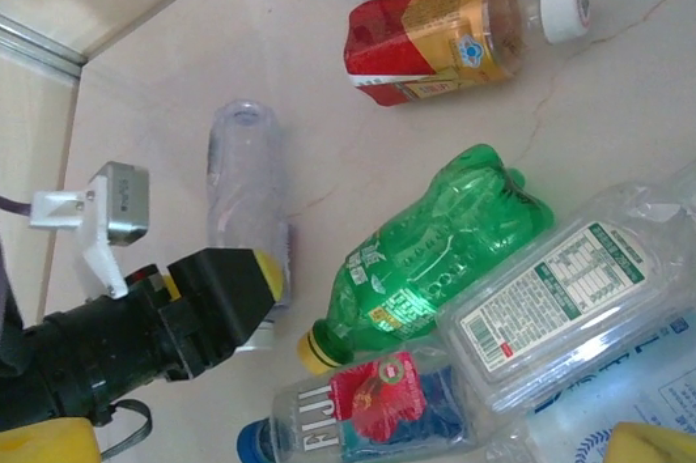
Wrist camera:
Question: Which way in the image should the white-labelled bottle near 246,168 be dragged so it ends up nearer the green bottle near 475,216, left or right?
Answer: right

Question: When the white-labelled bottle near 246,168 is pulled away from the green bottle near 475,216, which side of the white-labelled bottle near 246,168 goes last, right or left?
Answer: right

